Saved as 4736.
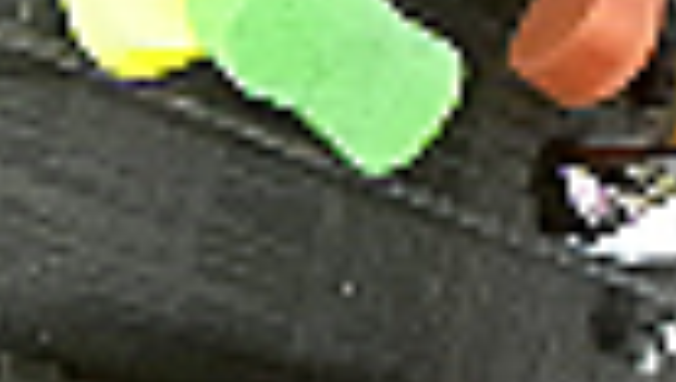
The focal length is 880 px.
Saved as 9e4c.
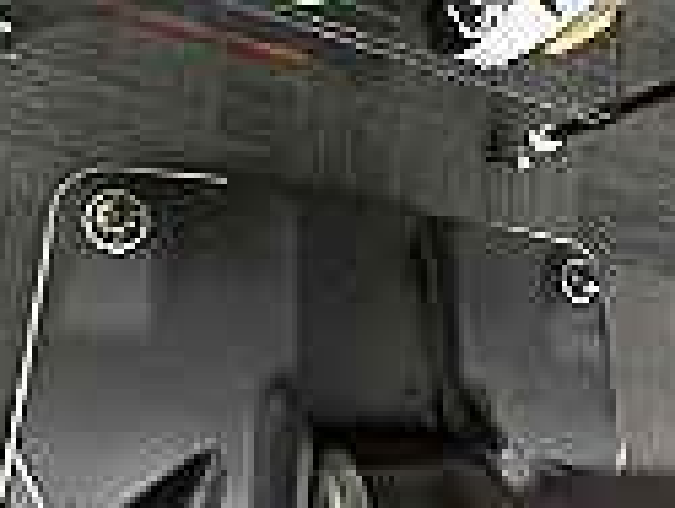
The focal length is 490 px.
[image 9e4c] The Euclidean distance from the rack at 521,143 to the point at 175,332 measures 74.6 centimetres.
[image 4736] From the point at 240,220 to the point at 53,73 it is 23.6 centimetres.
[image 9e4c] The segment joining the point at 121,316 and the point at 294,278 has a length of 16.7 centimetres.
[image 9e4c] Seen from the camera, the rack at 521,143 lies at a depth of 92.5 centimetres.
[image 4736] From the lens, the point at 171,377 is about 83.7 centimetres away.
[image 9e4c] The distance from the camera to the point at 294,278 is 48.2 centimetres.
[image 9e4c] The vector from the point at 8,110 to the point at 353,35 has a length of 55.8 centimetres.
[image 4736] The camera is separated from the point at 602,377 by 110.2 centimetres.
